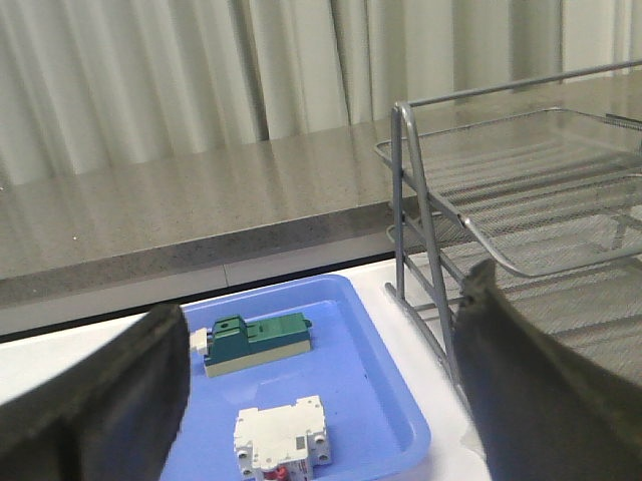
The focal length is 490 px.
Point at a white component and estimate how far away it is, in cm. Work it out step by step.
Location: (282, 437)
Opposite edges: (234, 450), (327, 435)
Span in pixels = sqrt((327 - 234)**2 + (450 - 435)**2) = 94 px
Real span ~ 7.5 cm
Distance = focal length * real span / span in pixels = 490 * 7.5 / 94 = 39.1 cm
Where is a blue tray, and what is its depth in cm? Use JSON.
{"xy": [386, 390], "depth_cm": 45.7}
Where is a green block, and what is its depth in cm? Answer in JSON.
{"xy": [255, 341], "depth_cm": 53.9}
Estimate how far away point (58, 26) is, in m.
1.07
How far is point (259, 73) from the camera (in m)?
1.16
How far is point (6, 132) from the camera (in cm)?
111.9
